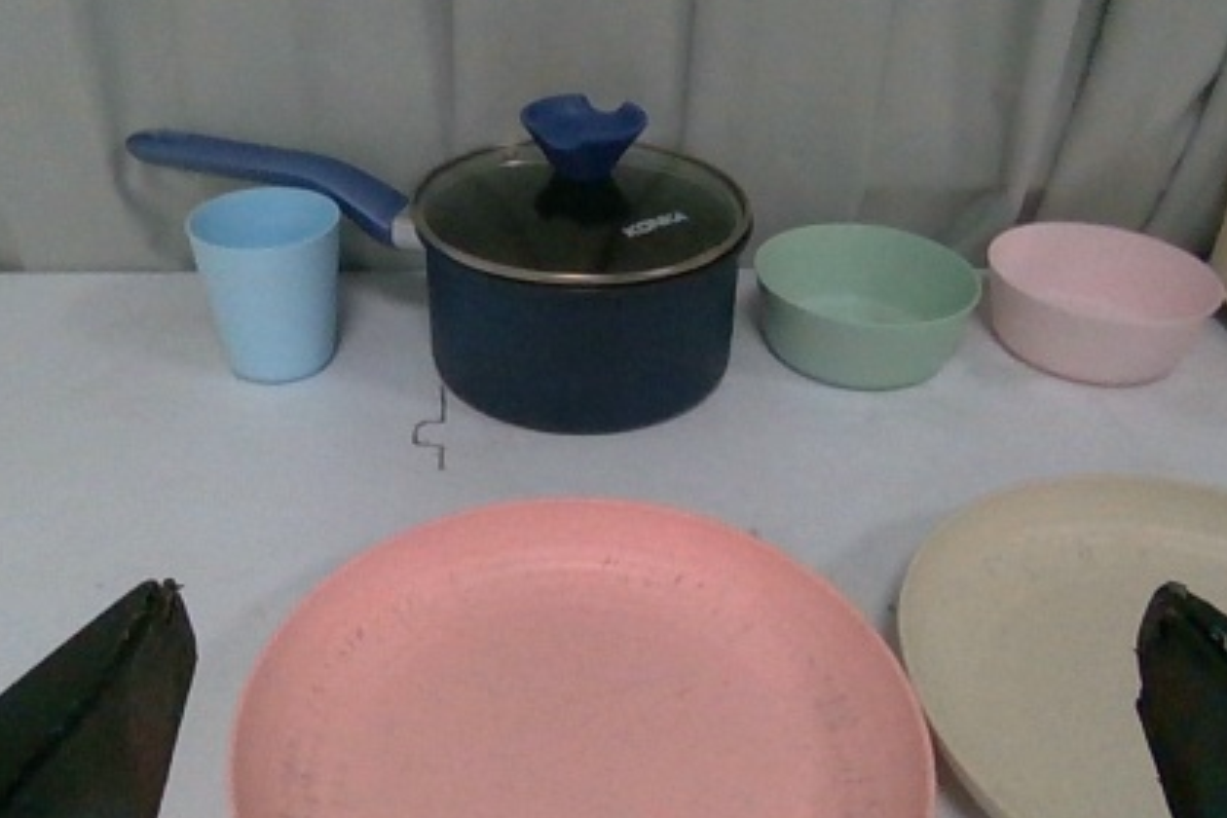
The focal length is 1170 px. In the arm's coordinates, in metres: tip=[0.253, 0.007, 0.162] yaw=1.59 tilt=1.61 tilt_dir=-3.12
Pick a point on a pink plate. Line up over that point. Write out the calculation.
Pink plate: at (582, 766)
Going straight down, the gripper lands: below the picture
Gap right in the picture ≈ 0.014 m
Gap up in the picture ≈ 0.209 m
Picture right, in the arm's axes = (cos(yaw), sin(yaw)) = (cos(1.59), sin(1.59)) = (-0.019, 1.000)
Picture up, in the arm's axes = (-sin(yaw), cos(yaw)) = (-1.000, -0.019)
Move = gap right * picture right + gap up * picture up = 0.014 * (-0.019, 1.000) + 0.209 * (-1.000, -0.019) = (-0.209, 0.010) m
Target = tip + move = (0.253, 0.007) + (-0.209, 0.010) = (0.044, 0.017) m
Distance to move = sqrt((-0.209)^2 + 0.010^2) = 0.209 m
Lined up to begin with (within 0.02 m)? 0.209 >= 0.02, so no
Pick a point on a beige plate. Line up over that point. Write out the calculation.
Beige plate: at (1032, 585)
Going straight down, the gripper lands: below the picture
Gap right in the picture ≈ 0.199 m
Gap up in the picture ≈ 0.291 m
Picture right, in the arm's axes = (cos(yaw), sin(yaw)) = (cos(1.59), sin(1.59)) = (-0.019, 1.000)
Picture up, in the arm's axes = (-sin(yaw), cos(yaw)) = (-1.000, -0.019)
Move = gap right * picture right + gap up * picture up = 0.199 * (-0.019, 1.000) + 0.291 * (-1.000, -0.019) = (-0.295, 0.193) m
Target = tip + move = (0.253, 0.007) + (-0.295, 0.193) = (-0.042, 0.200) m
Distance to move = sqrt((-0.295)^2 + 0.193^2) = 0.353 m
Lined up to begin with (within 0.02 m)? 0.353 >= 0.02, so no
